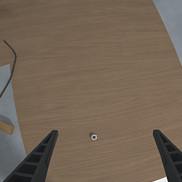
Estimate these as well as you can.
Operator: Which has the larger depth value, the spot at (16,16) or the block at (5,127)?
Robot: spot at (16,16)
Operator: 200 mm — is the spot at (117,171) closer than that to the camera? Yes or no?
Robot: No
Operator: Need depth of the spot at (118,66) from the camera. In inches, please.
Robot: 18.8
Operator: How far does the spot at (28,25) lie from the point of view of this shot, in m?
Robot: 0.512
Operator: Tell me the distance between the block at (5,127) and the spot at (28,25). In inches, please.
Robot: 13.3
